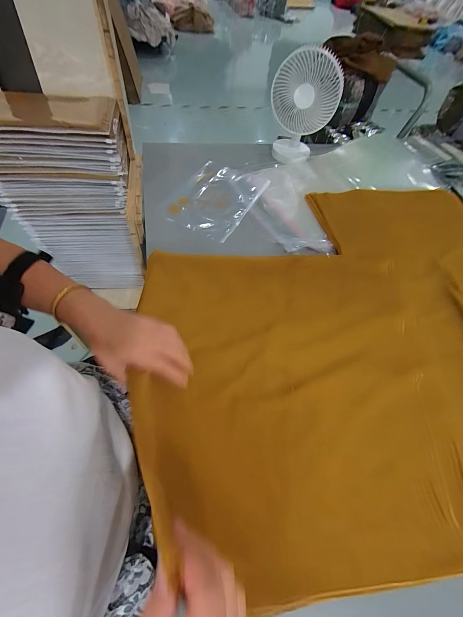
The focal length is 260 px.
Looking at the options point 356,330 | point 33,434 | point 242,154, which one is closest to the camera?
point 33,434

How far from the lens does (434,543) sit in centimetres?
33.1

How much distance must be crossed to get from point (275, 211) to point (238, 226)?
13.1cm

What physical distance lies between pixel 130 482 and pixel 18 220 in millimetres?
709

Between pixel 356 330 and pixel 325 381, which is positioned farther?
pixel 356 330

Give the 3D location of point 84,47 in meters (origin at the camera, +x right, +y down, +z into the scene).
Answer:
(-0.316, -0.560, 0.547)

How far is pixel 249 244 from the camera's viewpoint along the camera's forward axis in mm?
615

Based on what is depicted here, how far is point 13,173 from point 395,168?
102.7cm

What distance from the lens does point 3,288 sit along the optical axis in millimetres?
341

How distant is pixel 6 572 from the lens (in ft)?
0.471

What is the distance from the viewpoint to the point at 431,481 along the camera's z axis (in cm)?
37.1

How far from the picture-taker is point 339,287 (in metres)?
0.534

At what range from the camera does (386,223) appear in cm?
65.8

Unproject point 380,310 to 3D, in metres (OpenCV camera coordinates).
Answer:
(0.302, 0.004, 0.515)

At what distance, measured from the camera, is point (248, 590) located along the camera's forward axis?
27.8 centimetres

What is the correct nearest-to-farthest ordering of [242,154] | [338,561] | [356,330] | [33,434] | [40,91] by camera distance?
[33,434], [338,561], [356,330], [40,91], [242,154]

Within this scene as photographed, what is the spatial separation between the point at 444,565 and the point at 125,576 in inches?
15.36

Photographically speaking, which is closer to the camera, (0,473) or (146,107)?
(0,473)

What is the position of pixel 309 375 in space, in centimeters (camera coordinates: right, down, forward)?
(13.3, 11.5, 43.6)

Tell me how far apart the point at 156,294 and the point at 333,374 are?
1.150 feet

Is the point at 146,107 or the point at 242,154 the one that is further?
the point at 146,107

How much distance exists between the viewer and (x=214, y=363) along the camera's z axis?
1.460 feet

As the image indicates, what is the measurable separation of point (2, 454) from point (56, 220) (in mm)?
696
